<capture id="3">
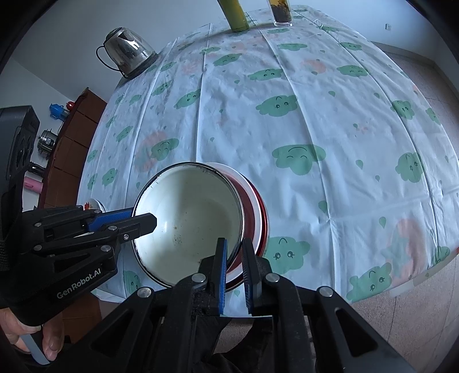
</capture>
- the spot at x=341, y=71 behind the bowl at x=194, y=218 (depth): 41mm
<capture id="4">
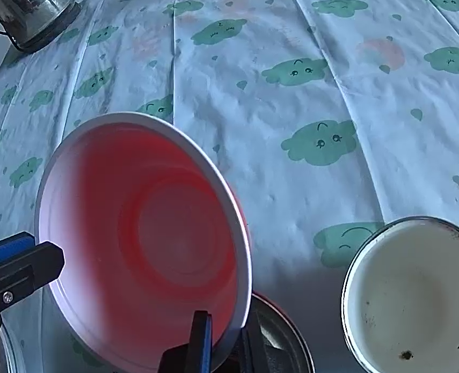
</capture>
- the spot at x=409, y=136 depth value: 256mm
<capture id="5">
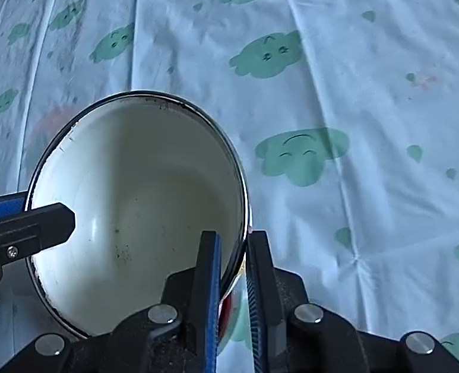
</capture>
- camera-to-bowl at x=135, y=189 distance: 184mm
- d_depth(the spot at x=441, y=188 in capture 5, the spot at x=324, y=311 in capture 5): 137mm
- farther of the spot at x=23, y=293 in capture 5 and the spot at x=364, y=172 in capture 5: the spot at x=23, y=293 in capture 5
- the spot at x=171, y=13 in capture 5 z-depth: 358mm
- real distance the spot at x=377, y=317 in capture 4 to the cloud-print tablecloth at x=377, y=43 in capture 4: 280mm
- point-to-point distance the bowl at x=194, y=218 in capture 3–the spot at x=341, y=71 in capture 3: 353mm
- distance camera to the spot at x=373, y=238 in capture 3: 152mm
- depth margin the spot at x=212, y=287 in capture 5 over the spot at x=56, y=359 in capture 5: 28mm
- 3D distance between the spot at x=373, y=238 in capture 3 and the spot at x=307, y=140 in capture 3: 152mm
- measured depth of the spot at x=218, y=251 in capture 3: 102mm
